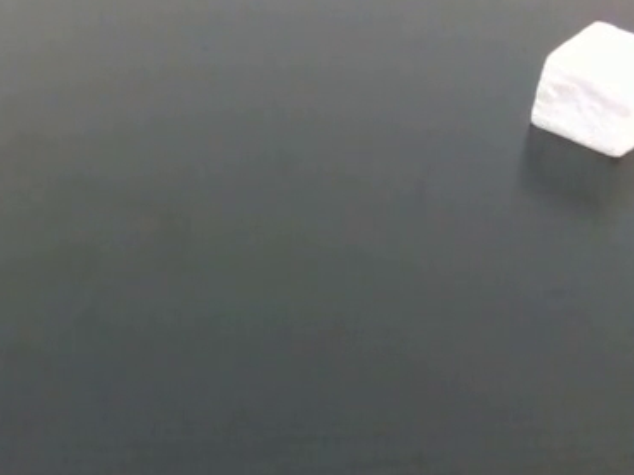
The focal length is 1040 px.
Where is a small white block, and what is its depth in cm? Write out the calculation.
Pixel: (609, 84)
Opposite edges: (587, 146), (626, 31)
Apparent size = sqrt((626 - 587)^2 + (146 - 31)^2) = 121 px
Actual size: about 4.3 cm
Depth = focal length * actual size / apparent size = 1040 * 4.3 / 121 = 37.0 cm
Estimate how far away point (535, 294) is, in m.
0.29
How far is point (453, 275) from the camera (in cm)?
29.9
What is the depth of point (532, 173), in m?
0.34
